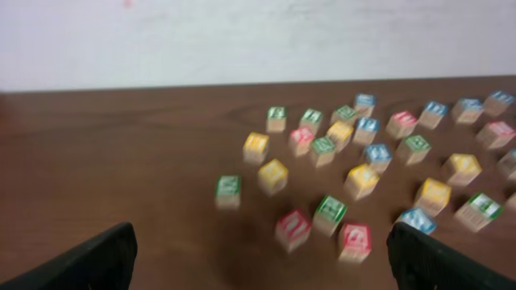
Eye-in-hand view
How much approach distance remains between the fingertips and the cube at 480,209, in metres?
Approx. 0.181 m.
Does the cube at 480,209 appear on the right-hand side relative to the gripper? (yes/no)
Yes.
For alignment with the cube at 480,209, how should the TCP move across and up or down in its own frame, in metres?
Right by 0.272 m; down by 0.139 m.
